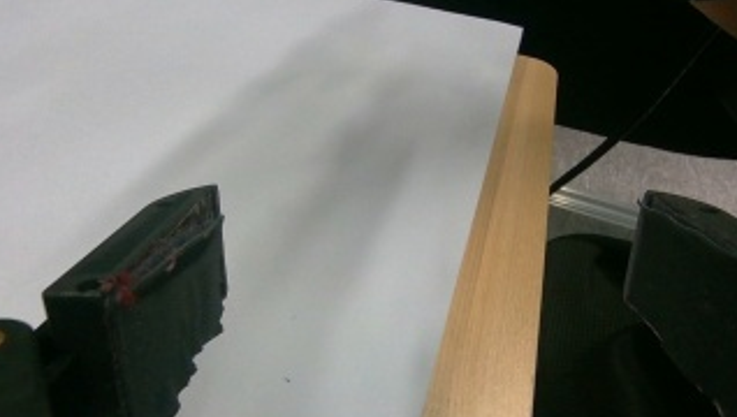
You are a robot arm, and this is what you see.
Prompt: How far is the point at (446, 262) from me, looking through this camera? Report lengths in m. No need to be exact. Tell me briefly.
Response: From the lens, the point at (446, 262) is about 0.24 m away.

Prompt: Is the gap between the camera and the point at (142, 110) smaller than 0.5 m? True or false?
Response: true

